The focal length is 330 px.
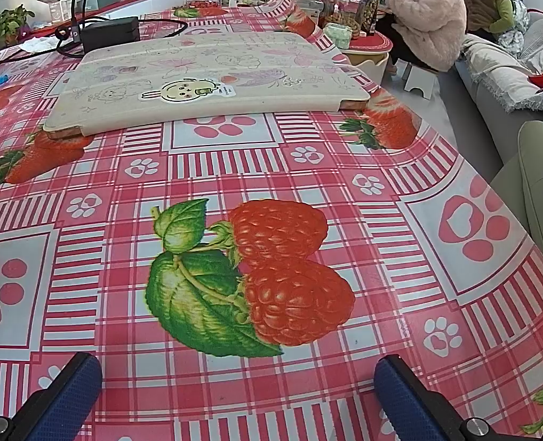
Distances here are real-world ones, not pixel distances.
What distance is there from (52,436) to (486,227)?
0.628ft

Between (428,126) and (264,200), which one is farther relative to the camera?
(428,126)

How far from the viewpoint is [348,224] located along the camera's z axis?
6.21 inches

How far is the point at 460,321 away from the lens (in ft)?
0.40

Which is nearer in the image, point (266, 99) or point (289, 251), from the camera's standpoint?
point (289, 251)

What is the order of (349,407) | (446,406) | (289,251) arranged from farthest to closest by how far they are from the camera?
1. (289,251)
2. (349,407)
3. (446,406)

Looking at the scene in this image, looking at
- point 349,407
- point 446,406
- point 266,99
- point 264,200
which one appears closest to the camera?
point 446,406

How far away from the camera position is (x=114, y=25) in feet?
1.00

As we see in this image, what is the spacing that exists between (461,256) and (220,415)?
0.421ft

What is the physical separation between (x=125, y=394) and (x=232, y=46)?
1.050 feet

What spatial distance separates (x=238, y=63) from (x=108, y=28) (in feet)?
0.59

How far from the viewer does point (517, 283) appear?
0.12m

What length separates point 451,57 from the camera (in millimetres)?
1466

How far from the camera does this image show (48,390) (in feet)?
0.22

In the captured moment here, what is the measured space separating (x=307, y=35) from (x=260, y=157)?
0.28m

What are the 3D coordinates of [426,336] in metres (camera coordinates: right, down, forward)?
(0.065, 0.045, 0.118)

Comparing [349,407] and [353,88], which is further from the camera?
[353,88]

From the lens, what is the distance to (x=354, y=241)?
0.15 metres

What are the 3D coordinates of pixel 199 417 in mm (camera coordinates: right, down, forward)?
(-23, 65, 93)

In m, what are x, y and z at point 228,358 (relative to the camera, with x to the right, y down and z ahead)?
(-0.015, 0.049, 0.109)

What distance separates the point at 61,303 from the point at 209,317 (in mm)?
65

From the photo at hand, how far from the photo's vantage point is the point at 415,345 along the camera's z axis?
0.378 feet

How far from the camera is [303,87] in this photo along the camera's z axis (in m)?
0.24
